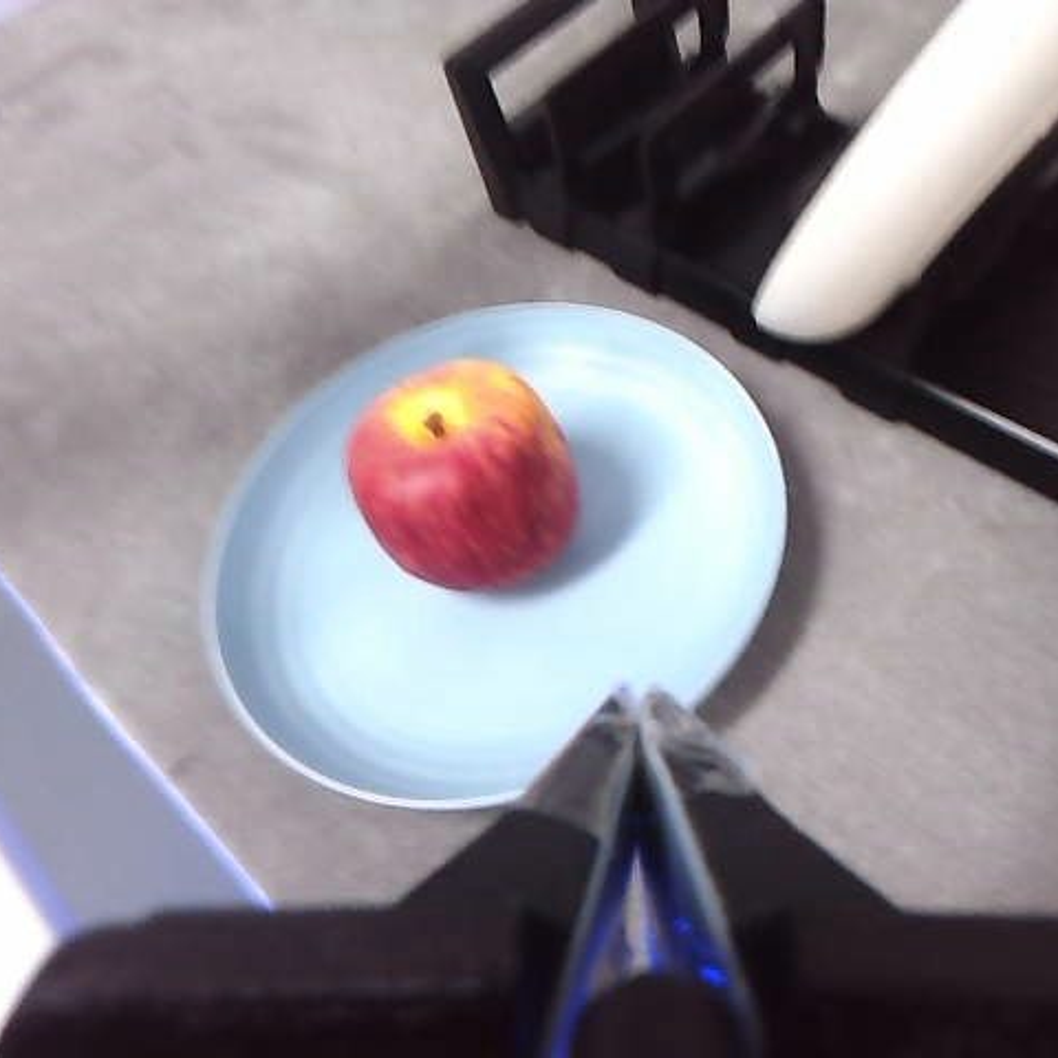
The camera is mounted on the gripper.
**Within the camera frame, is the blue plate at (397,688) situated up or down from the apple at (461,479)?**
down

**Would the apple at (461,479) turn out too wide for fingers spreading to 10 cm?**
no

